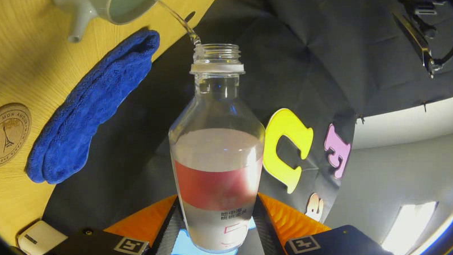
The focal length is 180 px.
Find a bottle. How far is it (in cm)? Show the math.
Position in the image: (216, 131)
Edges: (170, 148), (263, 148)
Apparent span = 263 − 170 = 93 px
True span ≈ 4.9 cm
Distance = focal length × true span / apparent span = 180 × 4.9 / 93 = 9.5 cm
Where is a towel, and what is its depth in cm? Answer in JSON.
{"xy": [105, 82], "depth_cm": 24.3}
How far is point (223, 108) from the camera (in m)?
0.094
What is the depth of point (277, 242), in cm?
6.7
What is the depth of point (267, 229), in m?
0.084
